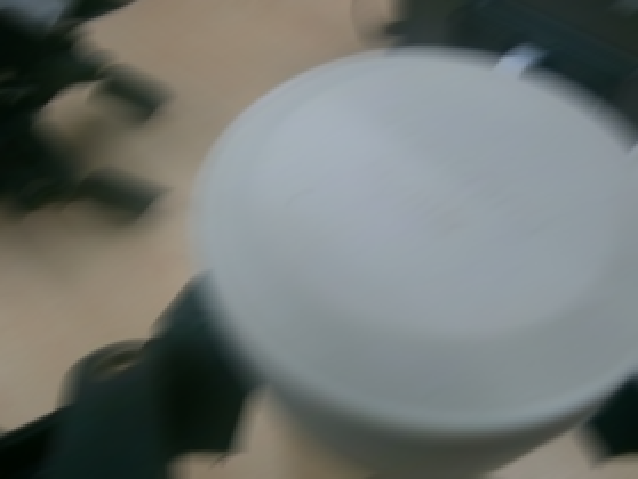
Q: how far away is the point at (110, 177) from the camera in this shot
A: The depth is 26.4 cm.
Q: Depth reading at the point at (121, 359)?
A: It's 7.6 cm away.
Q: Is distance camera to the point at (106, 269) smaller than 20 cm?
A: nope
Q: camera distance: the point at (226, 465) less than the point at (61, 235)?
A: yep
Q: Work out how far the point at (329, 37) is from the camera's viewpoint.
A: Looks like 39.7 cm.
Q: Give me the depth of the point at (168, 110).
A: Looks like 35.2 cm.
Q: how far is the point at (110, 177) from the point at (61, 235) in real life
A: Around 5.5 cm.
